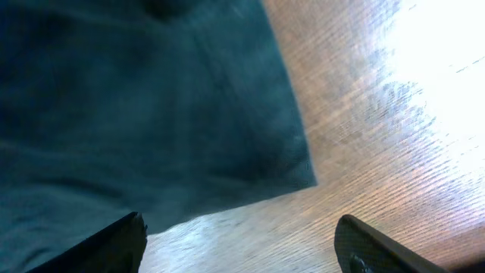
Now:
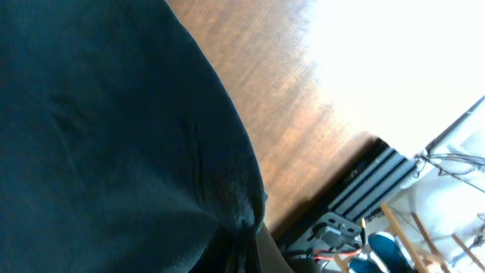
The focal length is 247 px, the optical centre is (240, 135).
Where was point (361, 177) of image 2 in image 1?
out of view
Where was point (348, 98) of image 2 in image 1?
out of view
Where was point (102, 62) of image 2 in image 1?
out of view
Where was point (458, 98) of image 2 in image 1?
out of view
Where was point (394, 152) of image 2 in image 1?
out of view
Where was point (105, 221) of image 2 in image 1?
out of view
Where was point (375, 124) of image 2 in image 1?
out of view
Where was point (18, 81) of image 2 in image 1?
out of view
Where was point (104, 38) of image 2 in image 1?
out of view
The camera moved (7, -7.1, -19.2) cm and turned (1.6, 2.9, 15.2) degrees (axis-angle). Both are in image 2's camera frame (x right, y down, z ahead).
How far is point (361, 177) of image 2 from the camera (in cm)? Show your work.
In image 1: out of view, so can't triangulate
Depth by eye ~ 28.4 cm
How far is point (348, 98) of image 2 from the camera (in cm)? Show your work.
In image 1: out of view, so can't triangulate
Depth by eye ~ 25.7 cm
